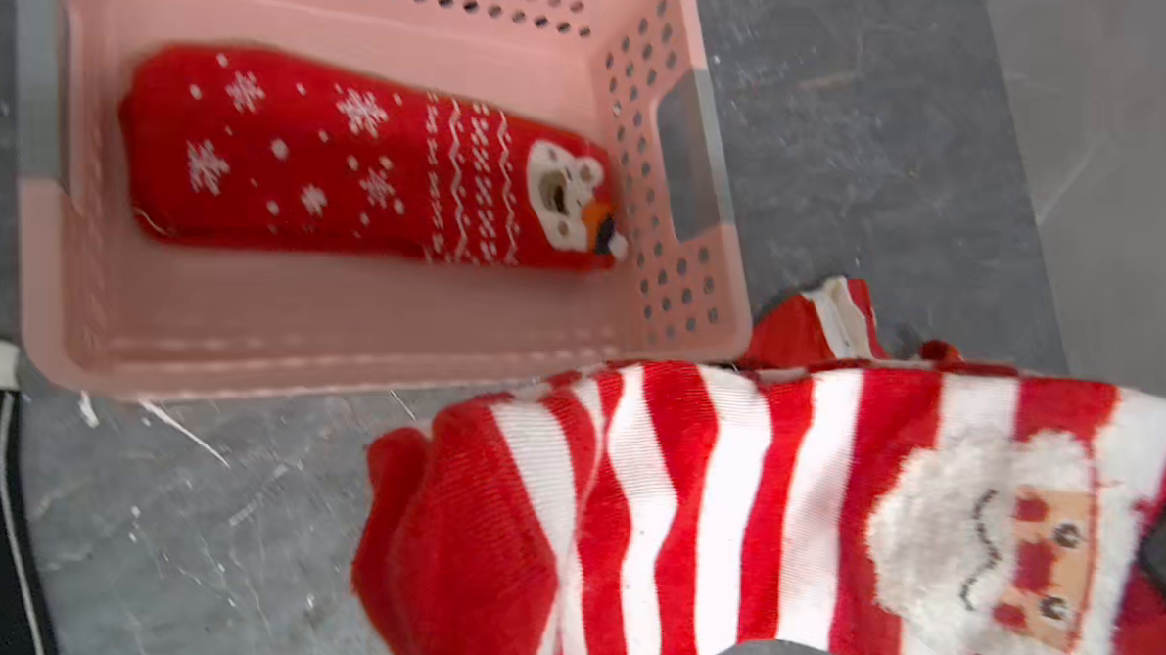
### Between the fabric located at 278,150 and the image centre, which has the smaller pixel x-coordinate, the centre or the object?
The object

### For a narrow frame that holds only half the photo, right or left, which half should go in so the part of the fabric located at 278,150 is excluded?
Right

